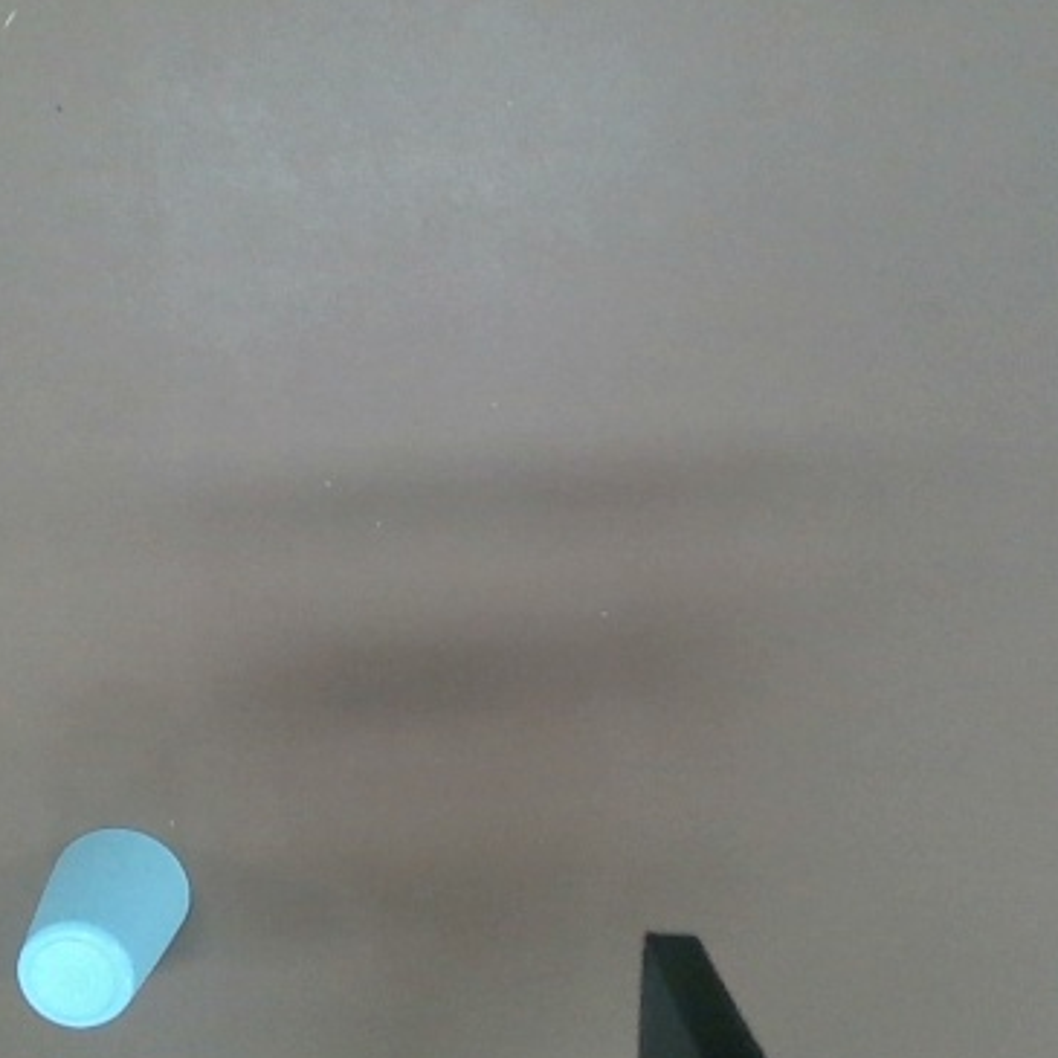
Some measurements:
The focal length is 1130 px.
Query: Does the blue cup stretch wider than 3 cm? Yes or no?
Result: Yes
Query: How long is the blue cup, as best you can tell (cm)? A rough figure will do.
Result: 10 cm
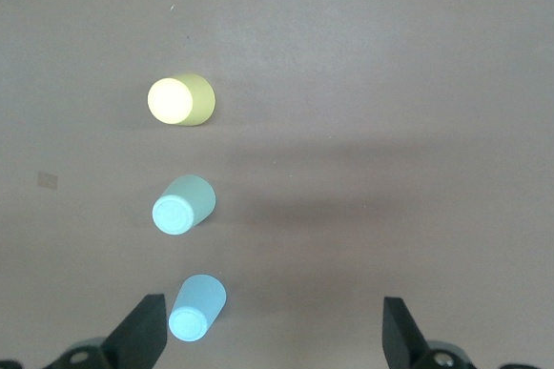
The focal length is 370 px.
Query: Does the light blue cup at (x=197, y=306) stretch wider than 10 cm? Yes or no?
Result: No
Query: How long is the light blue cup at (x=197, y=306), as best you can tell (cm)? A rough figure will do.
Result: 10 cm
